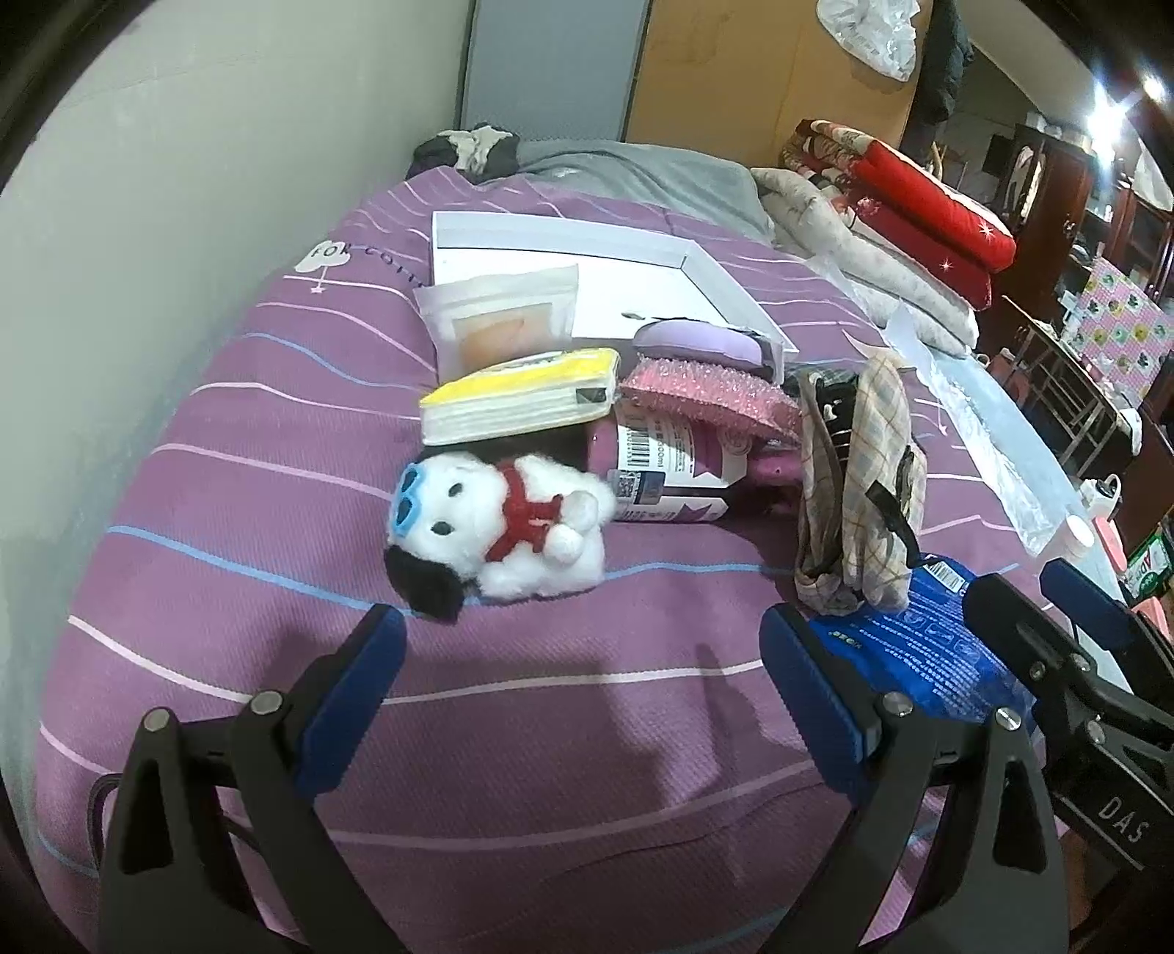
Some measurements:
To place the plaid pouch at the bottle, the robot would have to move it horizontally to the left in the image.
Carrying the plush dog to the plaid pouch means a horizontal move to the right in the frame.
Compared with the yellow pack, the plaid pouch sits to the right in the photo.
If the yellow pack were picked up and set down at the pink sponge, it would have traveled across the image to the right.
